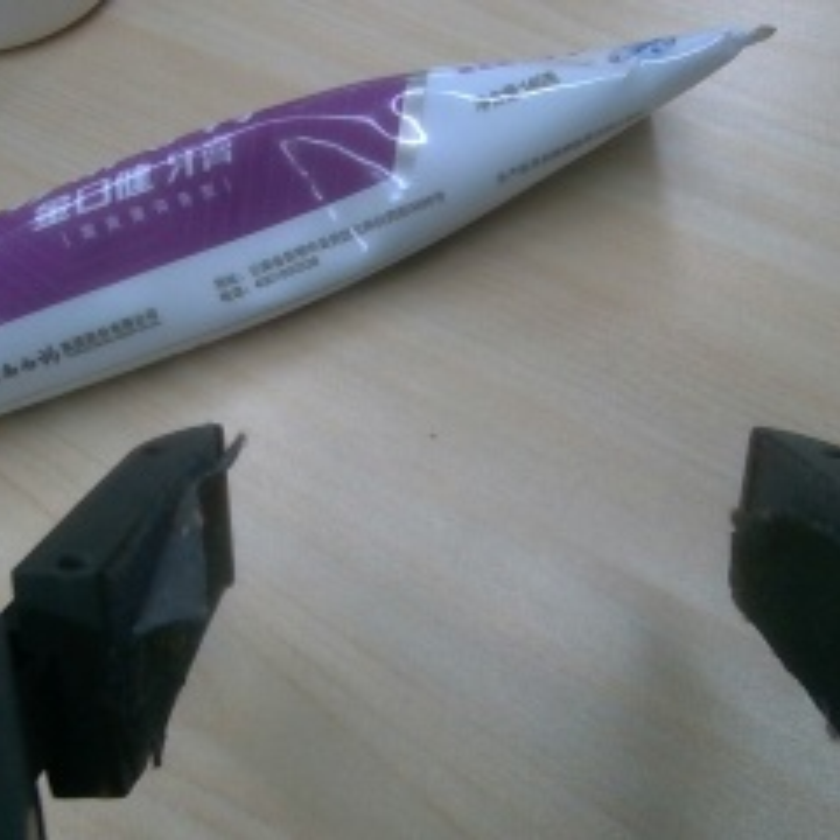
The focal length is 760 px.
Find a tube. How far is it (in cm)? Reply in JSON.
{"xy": [250, 218], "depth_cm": 13.9}
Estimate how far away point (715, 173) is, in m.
0.171
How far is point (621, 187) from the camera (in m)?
0.171
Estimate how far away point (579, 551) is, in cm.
13.0
